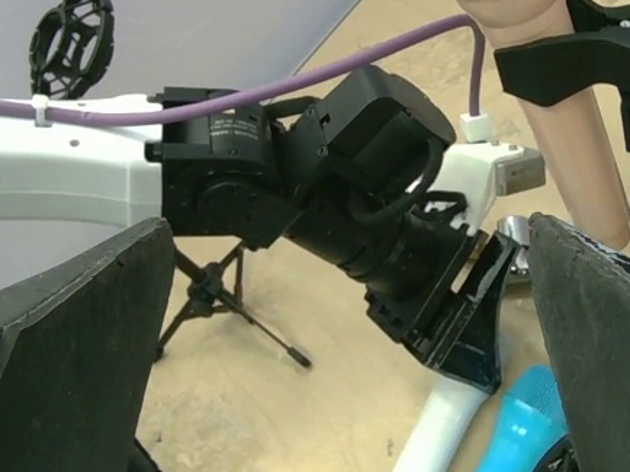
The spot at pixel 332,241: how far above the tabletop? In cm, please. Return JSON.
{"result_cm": 20.1}
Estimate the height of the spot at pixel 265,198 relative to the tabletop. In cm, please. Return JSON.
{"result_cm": 26.2}
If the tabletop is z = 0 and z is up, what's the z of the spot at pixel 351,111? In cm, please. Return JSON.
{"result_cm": 26.6}
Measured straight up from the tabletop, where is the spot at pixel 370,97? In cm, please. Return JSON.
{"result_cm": 27.0}
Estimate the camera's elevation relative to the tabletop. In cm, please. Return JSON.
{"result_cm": 47.3}
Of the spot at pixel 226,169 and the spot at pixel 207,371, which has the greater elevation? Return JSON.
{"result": "spot at pixel 226,169"}
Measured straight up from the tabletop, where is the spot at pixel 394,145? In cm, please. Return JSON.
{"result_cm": 23.9}
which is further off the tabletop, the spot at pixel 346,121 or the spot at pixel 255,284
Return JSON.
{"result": "spot at pixel 346,121"}
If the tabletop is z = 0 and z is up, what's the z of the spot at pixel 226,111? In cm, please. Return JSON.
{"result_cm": 29.1}
